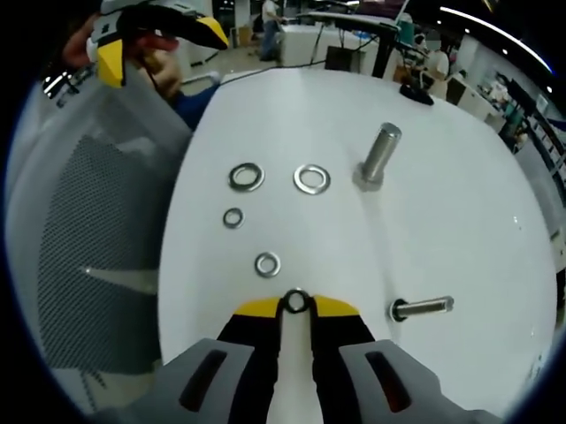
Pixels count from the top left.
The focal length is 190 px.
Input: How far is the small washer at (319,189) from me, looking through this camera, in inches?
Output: 6.7 in
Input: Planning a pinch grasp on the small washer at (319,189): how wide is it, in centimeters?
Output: 3.5 cm
